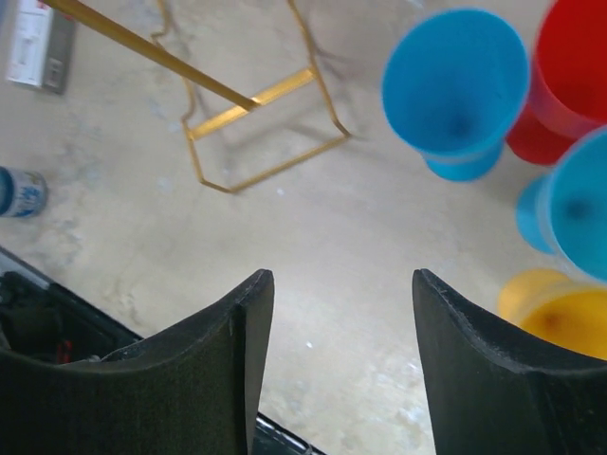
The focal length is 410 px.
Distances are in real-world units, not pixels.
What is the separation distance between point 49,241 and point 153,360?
0.59m

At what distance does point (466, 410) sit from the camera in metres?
0.08

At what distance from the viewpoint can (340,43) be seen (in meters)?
0.42

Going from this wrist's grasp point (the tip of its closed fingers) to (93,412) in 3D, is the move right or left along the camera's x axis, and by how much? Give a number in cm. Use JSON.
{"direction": "left", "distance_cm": 4.0}

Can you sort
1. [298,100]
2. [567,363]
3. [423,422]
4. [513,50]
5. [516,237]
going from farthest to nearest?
[298,100], [423,422], [516,237], [513,50], [567,363]

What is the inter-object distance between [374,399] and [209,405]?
36.6 cm

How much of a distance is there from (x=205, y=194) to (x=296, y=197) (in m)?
0.11

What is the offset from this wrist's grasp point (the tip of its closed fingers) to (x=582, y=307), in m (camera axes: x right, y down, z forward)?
(0.153, 0.030, 0.080)

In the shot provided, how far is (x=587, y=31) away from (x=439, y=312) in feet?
0.73

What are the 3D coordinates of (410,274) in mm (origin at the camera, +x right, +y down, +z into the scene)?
(105, 46, 395)

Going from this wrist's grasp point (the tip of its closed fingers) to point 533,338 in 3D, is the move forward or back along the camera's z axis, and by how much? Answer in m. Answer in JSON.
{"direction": "back", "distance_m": 0.069}

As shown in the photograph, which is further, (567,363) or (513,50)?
(513,50)

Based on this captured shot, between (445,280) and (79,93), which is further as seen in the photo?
(79,93)

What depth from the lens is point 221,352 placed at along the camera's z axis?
0.291 ft

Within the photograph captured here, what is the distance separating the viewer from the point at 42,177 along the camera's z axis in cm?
57.8

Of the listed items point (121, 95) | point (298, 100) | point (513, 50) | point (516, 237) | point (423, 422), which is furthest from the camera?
point (121, 95)

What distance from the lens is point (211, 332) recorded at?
90 millimetres

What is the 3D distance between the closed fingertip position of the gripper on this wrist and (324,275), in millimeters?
282

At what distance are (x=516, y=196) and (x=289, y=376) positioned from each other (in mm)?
294

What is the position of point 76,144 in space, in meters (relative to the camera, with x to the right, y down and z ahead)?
(-0.288, -0.106, 0.557)

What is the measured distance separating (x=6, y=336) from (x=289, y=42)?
0.45 m

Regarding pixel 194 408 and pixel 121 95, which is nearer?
pixel 194 408

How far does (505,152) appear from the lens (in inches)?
14.29

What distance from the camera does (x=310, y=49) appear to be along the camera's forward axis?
43.1 centimetres

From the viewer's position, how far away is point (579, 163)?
22.9cm

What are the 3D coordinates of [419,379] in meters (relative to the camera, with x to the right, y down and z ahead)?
(0.114, 0.149, 0.390)

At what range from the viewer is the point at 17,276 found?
22.92 inches
